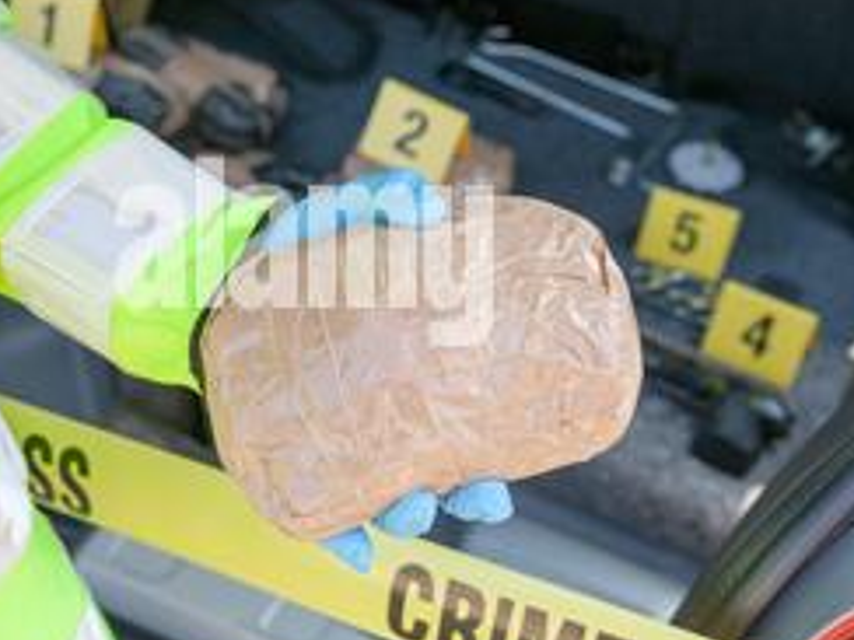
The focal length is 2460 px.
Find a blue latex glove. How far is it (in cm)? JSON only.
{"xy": [390, 211], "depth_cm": 110.2}
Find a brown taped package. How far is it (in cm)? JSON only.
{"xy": [418, 361], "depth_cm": 107.2}
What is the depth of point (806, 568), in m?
1.21
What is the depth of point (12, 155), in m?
1.16
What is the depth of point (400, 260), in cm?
108.7
